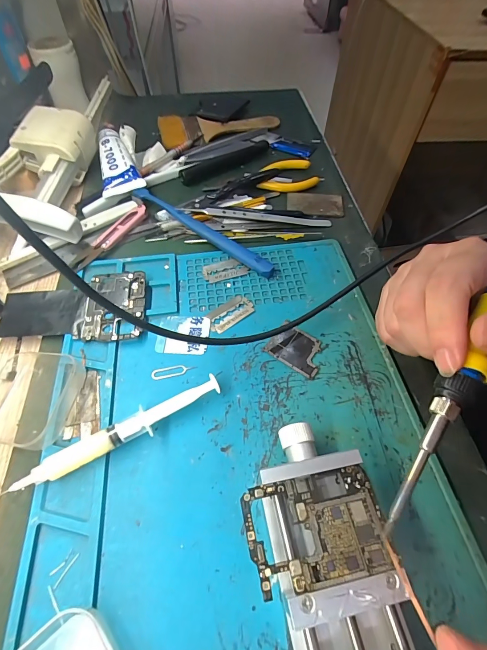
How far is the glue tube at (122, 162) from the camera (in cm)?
37.6
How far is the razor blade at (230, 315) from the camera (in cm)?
27.2
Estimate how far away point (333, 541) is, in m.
0.162
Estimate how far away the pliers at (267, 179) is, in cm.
37.4
